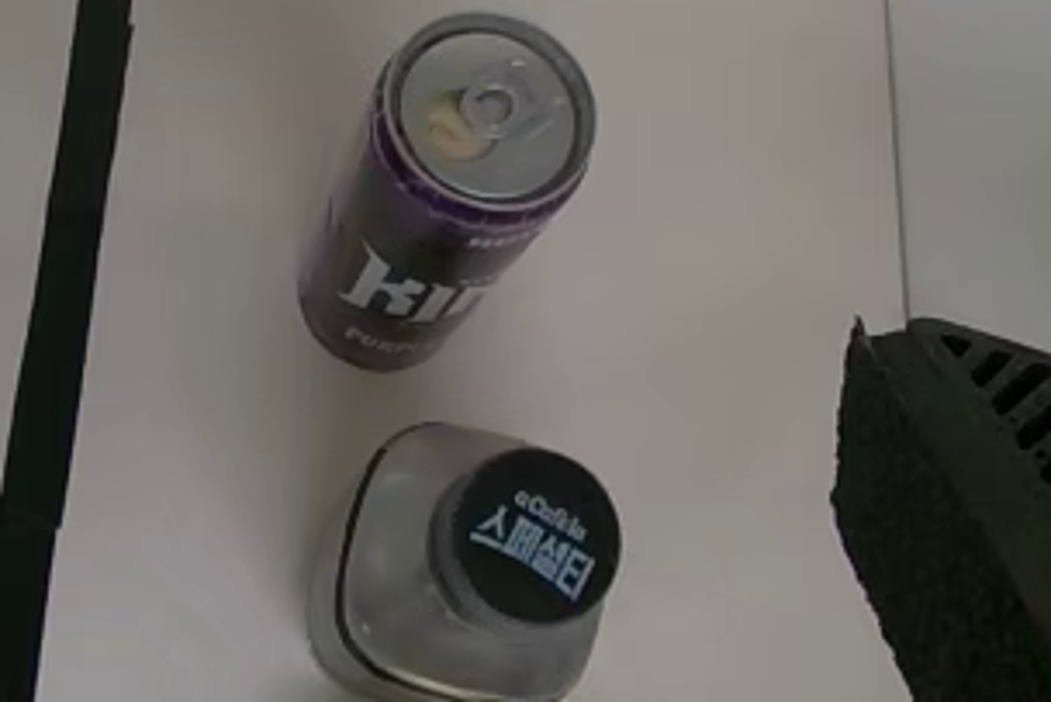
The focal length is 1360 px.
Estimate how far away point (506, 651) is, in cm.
30.9
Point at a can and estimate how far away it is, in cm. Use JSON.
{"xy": [475, 143], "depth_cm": 33.6}
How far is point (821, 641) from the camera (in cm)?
47.7
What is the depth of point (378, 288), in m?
0.39
